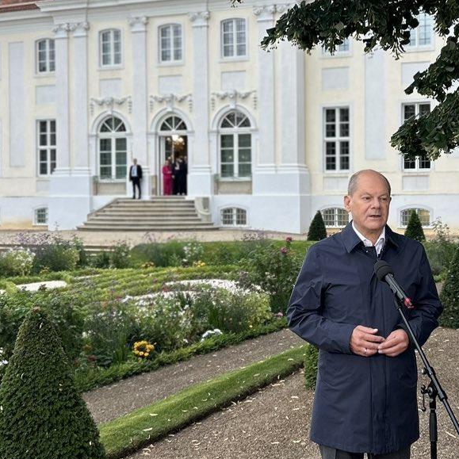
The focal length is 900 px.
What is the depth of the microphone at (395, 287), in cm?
344.3
